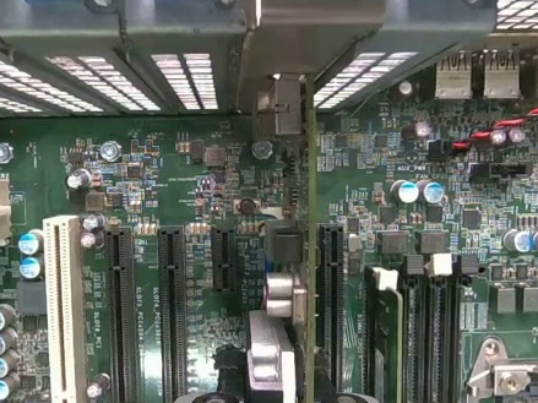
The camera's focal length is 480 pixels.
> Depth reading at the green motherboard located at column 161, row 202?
18.7 cm
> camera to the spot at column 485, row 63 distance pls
17.8 cm
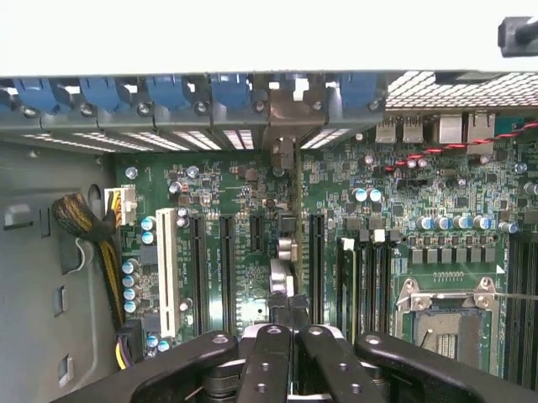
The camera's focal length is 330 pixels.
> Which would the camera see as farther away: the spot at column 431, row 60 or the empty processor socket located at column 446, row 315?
the empty processor socket located at column 446, row 315
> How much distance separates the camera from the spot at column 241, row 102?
11.1 cm
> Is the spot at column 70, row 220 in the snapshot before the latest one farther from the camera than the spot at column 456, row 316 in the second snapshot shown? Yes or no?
no
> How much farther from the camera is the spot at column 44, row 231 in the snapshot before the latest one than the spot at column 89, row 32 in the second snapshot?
9.6 cm
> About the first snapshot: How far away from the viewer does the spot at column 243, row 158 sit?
18.9 cm
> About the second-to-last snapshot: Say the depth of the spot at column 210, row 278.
19.1 cm
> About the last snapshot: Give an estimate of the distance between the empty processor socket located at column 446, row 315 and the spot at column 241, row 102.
21.8 cm
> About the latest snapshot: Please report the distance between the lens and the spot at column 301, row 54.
7.7 cm
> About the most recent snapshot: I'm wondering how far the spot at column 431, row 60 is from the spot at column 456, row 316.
21.9 cm
